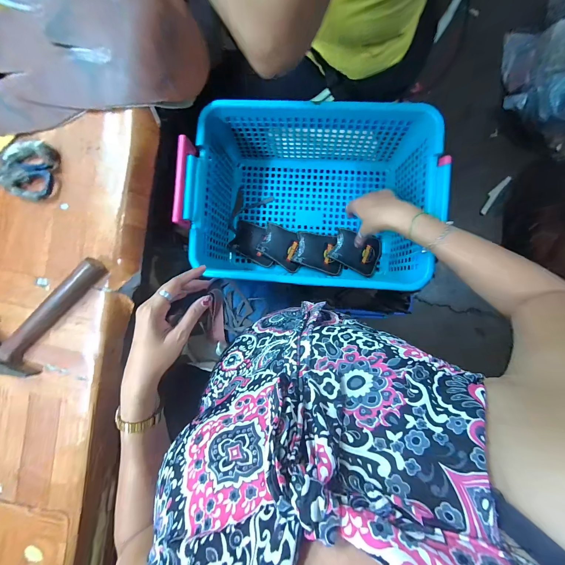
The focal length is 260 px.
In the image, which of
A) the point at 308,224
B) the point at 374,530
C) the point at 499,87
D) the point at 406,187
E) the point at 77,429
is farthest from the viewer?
the point at 499,87

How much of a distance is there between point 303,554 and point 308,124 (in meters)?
0.567

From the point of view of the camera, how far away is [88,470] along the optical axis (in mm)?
391

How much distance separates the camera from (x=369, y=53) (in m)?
0.492

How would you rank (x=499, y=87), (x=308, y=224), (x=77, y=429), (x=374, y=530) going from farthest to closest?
(x=499, y=87), (x=308, y=224), (x=77, y=429), (x=374, y=530)

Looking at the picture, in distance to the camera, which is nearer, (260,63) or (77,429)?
(260,63)

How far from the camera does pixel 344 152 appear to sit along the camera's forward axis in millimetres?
571

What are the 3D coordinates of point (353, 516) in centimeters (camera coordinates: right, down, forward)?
(3.7, 12.1, 13.3)

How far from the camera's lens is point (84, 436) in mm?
387

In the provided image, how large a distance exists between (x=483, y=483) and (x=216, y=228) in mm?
518

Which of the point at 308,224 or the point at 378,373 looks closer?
the point at 378,373

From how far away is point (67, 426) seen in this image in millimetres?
385

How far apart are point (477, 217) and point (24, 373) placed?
57.04 inches

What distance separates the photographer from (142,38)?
0.384 meters

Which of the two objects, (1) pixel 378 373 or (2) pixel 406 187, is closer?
(1) pixel 378 373

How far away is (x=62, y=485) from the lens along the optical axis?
382 millimetres

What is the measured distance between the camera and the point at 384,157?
22.38 inches

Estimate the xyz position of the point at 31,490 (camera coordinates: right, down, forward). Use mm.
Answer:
(-373, 310, 383)

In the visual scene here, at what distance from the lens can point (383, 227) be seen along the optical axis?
0.424m

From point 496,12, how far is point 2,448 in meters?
2.120

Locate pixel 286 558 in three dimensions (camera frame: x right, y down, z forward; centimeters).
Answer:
(0.2, 14.4, 13.4)

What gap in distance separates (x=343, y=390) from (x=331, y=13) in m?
0.586

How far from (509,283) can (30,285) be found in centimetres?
67.6
